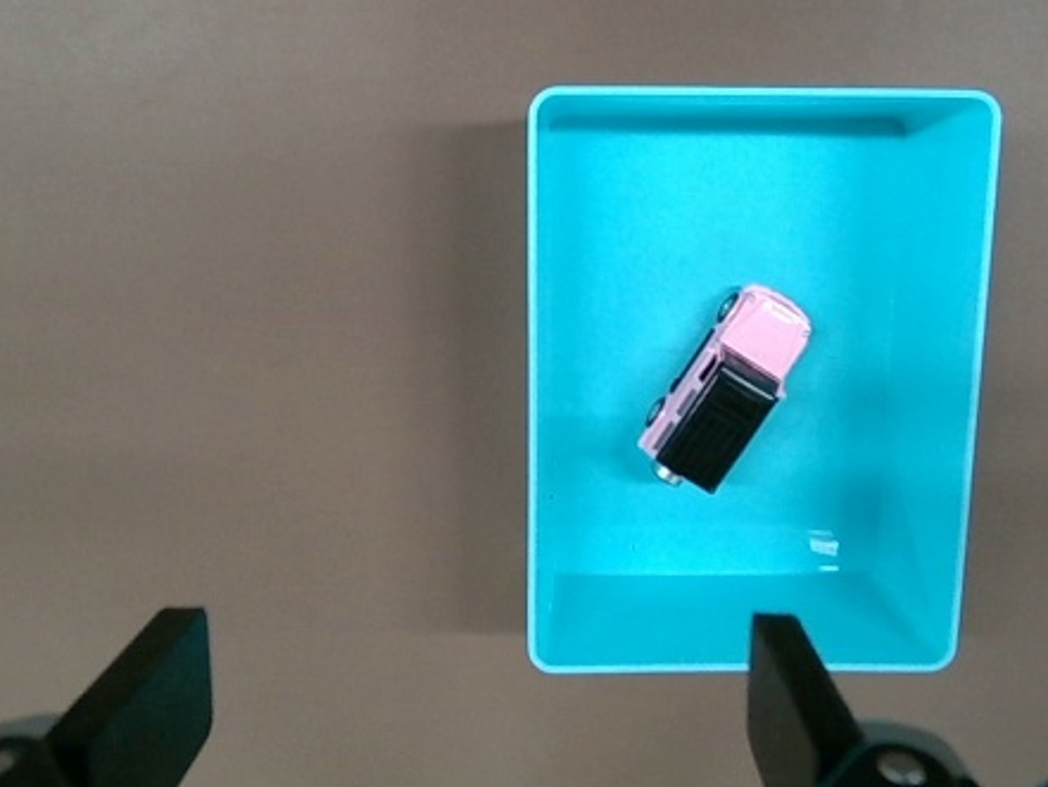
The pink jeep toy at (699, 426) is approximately 5 cm in width.
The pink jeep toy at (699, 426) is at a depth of 55 cm.
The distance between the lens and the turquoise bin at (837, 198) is 57 cm.
